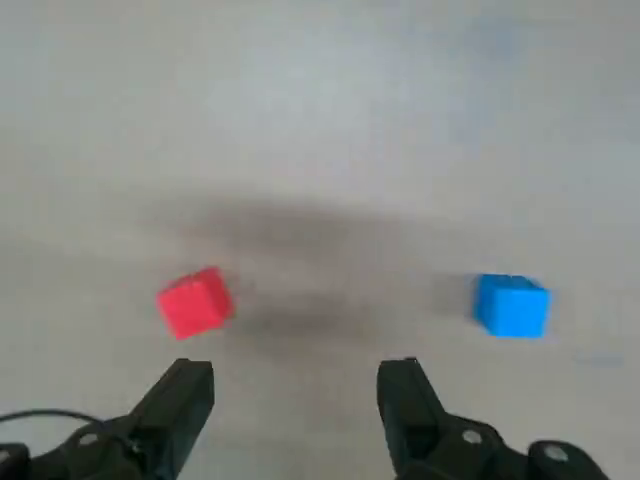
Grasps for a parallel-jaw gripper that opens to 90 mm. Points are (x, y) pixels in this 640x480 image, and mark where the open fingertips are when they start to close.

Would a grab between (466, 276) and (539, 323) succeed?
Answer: Yes

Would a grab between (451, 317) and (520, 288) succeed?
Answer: No

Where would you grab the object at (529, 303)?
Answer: [[469, 337], [505, 255]]

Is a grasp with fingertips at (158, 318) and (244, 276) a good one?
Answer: Yes

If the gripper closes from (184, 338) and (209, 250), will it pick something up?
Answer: Yes

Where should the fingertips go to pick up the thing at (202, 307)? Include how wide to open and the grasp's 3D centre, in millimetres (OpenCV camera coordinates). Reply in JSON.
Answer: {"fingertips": [[157, 314], [247, 279]], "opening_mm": 73, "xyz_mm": [-88, 39, 281]}

